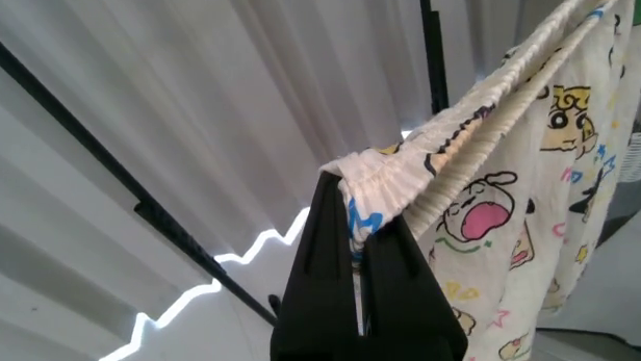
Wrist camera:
How far is the point at x=23, y=288 from me, looking through this camera? Answer in cm. Leave out the unit.
101.5
I'm checking: the point at x=50, y=231 further than 80 cm from the camera? Answer yes or no.
yes
Checking: how far is the point at x=290, y=14 from my camera right now? Answer in cm. Leave out the unit.
104.7
Camera distance of the point at x=260, y=144? Answer in cm. Leave out the unit.
122.5
Distance of the point at x=39, y=269 from camera < 200 cm? Answer yes or no.
yes
Say the depth of the point at x=344, y=19. Answer in cm. Leave out the unit.
113.5
Is the point at x=291, y=161 less than 200 cm from the camera? Answer yes or no.
yes
